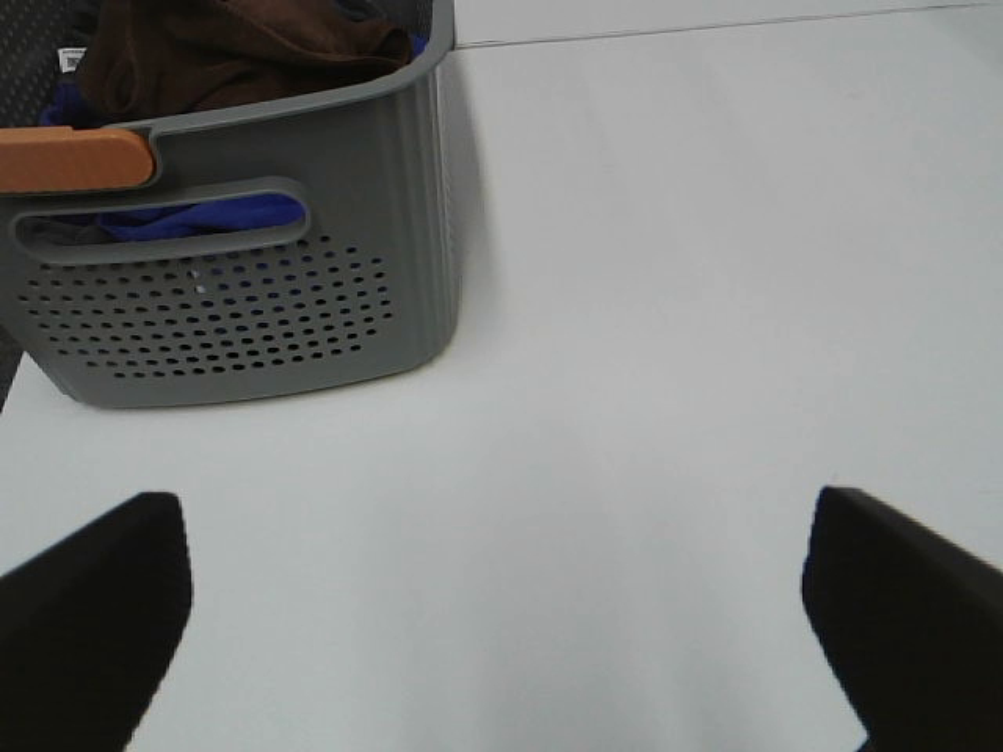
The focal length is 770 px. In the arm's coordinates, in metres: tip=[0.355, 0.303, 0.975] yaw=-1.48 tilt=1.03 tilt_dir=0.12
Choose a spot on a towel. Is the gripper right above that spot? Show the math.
Towel: at (235, 46)
Going straight down, the gripper lands: below the picture
Offset right in the picture ≈ -0.162 m
Offset up in the picture ≈ 0.380 m
Picture right, in the arm's axes = (cos(yaw), sin(yaw)) = (cos(-1.48), sin(-1.48)) = (0.091, -0.996)
Picture up, in the arm's axes = (-sin(yaw), cos(yaw)) = (0.996, 0.091)
Move = offset right × picture right + offset up × picture up = -0.162 × (0.091, -0.996) + 0.380 × (0.996, 0.091) = (0.364, 0.196) m
Goal = tip + move = (0.355, 0.303) + (0.364, 0.196) = (0.719, 0.499) m
Distance to move = √(0.364² + 0.196²) = 0.413 m
Lined up (within 0.02 m)? 0.413 ≥ 0.02, so no
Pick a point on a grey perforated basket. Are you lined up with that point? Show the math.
Grey perforated basket: at (296, 235)
Going straight down, the gripper lands: below the picture
Offset right in the picture ≈ -0.094 m
Offset up in the picture ≈ 0.202 m
Picture right, in the arm's axes = (cos(yaw), sin(yaw)) = (cos(-1.48), sin(-1.48)) = (0.091, -0.996)
Picture up, in the arm's axes = (-sin(yaw), cos(yaw)) = (0.996, 0.091)
Move = offset right × picture right + offset up × picture up = -0.094 × (0.091, -0.996) + 0.202 × (0.996, 0.091) = (0.193, 0.112) m
Goal = tip + move = (0.355, 0.303) + (0.193, 0.112) = (0.548, 0.415) m
Distance to move = √(0.193² + 0.112²) = 0.223 m
Lined up (within 0.02 m)? 0.223 ≥ 0.02, so no
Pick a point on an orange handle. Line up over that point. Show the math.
Orange handle: at (72, 159)
Going straight down, the gripper lands: below the picture
Offset right in the picture ≈ -0.164 m
Offset up in the picture ≈ 0.189 m
Picture right, in the arm's axes = (cos(yaw), sin(yaw)) = (cos(-1.48), sin(-1.48)) = (0.091, -0.996)
Picture up, in the arm's axes = (-sin(yaw), cos(yaw)) = (0.996, 0.091)
Move = offset right × picture right + offset up × picture up = -0.164 × (0.091, -0.996) + 0.189 × (0.996, 0.091) = (0.173, 0.181) m
Goal = tip + move = (0.355, 0.303) + (0.173, 0.181) = (0.528, 0.484) m
Distance to move = √(0.173² + 0.181²) = 0.250 m
Already lined up (within 0.02 m)? 0.250 ≥ 0.02, so no
